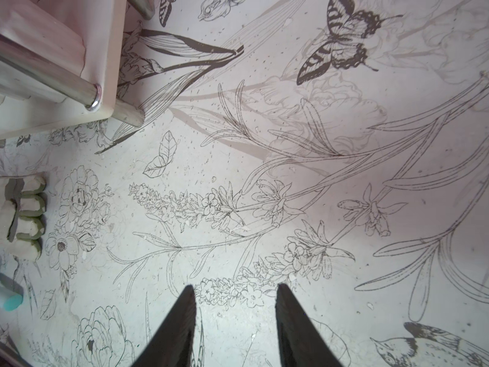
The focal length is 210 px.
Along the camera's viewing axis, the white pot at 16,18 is 202 mm out.
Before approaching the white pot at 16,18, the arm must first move 216 mm to the left and 130 mm up.
